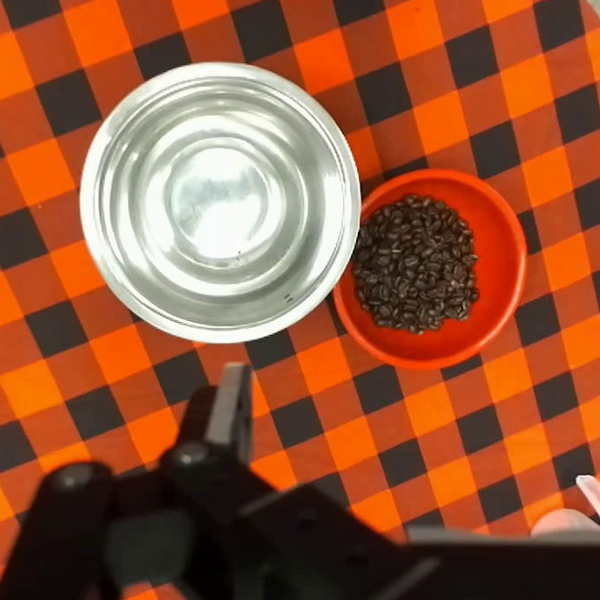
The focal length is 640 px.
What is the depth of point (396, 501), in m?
0.615
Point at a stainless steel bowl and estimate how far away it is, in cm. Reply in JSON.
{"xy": [222, 205], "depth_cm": 47.3}
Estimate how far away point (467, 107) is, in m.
0.541
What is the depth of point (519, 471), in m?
0.626
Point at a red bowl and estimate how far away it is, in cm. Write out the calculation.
Pixel: (499, 250)
Edge pixels: (403, 367), (467, 173)
Apparent size = √((467 - 403)² + (367 - 173)²) = 204 px
Actual size ≈ 16.5 cm
Distance from the camera = focal length × actual size / apparent size = 640 × 16.5 / 204 = 51.8 cm
